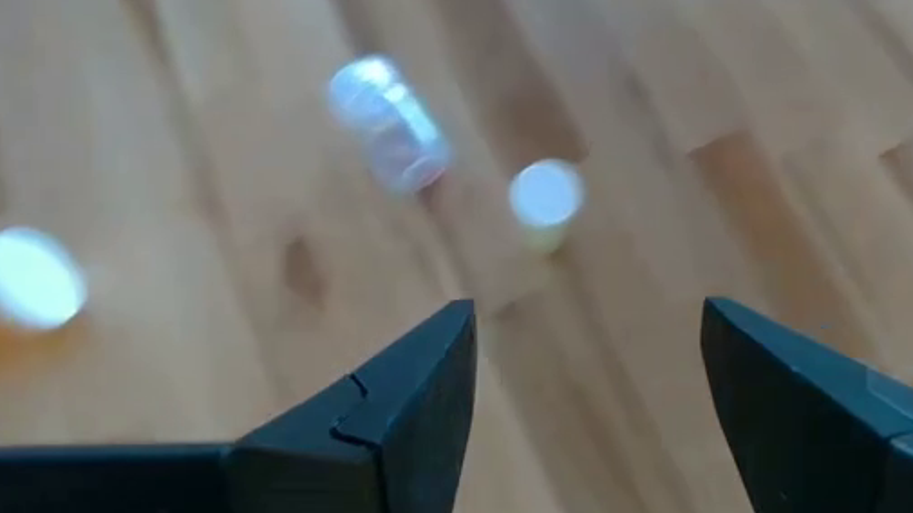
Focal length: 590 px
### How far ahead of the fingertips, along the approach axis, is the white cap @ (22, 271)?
13.1 cm more.

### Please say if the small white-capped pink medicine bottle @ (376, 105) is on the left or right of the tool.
The small white-capped pink medicine bottle @ (376, 105)? left.

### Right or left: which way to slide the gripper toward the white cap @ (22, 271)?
Left, judging by the image.

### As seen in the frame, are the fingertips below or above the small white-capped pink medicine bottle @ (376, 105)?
In the frame, the fingertips are below the small white-capped pink medicine bottle @ (376, 105).

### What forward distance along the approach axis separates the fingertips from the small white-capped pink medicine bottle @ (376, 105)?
Estimated 18.0 cm.

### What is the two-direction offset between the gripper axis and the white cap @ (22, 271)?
Go 23.6 cm to the left and 5.3 cm down.

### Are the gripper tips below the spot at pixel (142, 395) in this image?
No.

